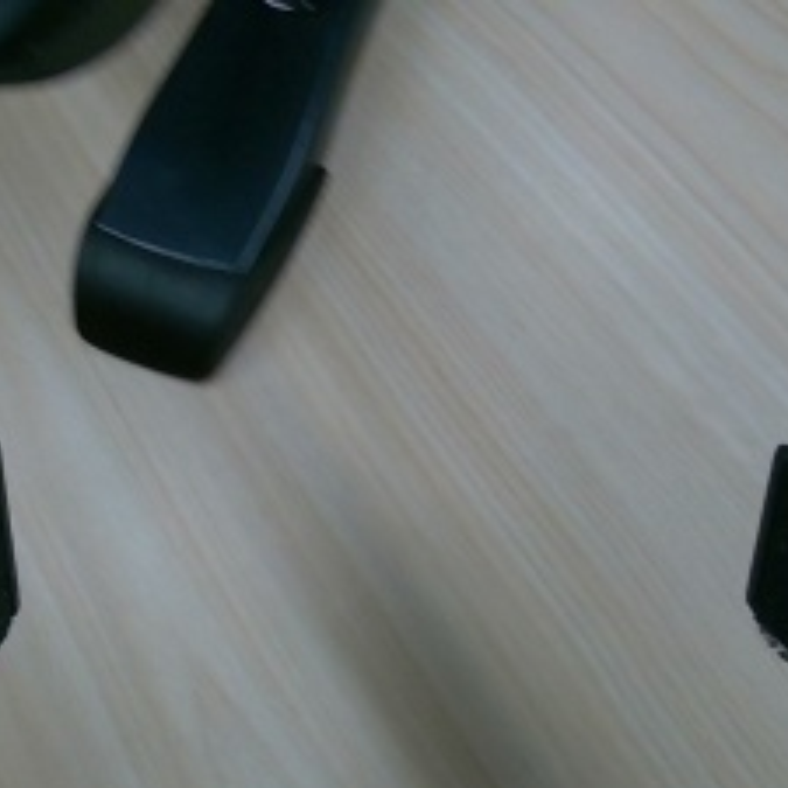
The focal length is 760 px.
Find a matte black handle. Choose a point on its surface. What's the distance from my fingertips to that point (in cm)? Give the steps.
Where the fingertips would meet: at (374, 464), depth ≈ 11.2 cm
Matte black handle: at (204, 208), depth ≈ 18.1 cm
Ahead = object depth − fingertip depth = 18.1 − 11.2 = 6.9 cm
Right of the fingertips ≈ -3.5 cm
Down from the fingertips ≈ -5.7 cm
Distance = √(ahead² + right² + down²) = √(6.9² + (-3.5)² + (-5.7)²) = 9.6 cm
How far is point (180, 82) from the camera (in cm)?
19.1
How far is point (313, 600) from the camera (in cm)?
17.1
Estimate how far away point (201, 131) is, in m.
0.186
